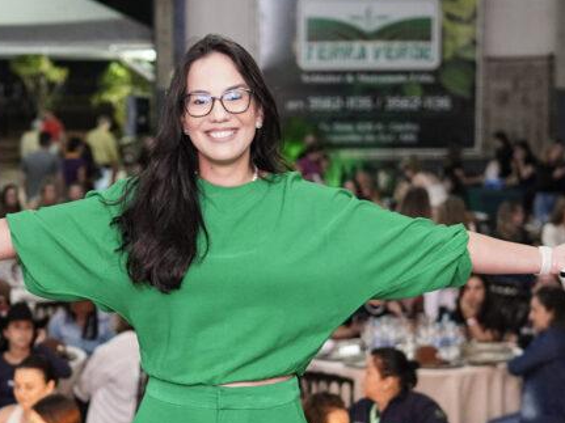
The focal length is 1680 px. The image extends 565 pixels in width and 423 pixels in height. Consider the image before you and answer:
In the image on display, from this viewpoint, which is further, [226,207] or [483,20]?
[483,20]

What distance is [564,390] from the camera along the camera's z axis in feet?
24.1

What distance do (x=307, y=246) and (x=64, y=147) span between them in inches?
699

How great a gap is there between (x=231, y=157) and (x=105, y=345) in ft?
17.0

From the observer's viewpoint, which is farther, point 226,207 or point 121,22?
point 121,22

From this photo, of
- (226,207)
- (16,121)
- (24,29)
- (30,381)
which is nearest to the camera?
(226,207)

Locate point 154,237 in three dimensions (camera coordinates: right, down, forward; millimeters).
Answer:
(-191, 39, 2492)

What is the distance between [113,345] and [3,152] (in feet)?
74.9

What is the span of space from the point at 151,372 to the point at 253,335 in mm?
200

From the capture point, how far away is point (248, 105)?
8.32 ft

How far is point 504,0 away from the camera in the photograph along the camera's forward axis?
64.1 ft

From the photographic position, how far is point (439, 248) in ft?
8.38

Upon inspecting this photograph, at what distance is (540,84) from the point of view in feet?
64.4

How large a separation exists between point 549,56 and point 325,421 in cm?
1457

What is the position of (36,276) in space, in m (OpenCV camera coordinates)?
(-0.38, 0.10, 2.58)

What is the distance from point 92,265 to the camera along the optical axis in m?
2.55

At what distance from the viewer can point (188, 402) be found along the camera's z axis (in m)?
2.55

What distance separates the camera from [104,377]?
758 cm

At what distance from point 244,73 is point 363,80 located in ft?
56.2

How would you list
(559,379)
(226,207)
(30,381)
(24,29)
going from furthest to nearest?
1. (24,29)
2. (559,379)
3. (30,381)
4. (226,207)

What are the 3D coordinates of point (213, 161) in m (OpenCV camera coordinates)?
(-0.11, -0.08, 2.57)

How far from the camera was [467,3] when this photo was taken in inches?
766

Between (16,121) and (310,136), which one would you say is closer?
(310,136)
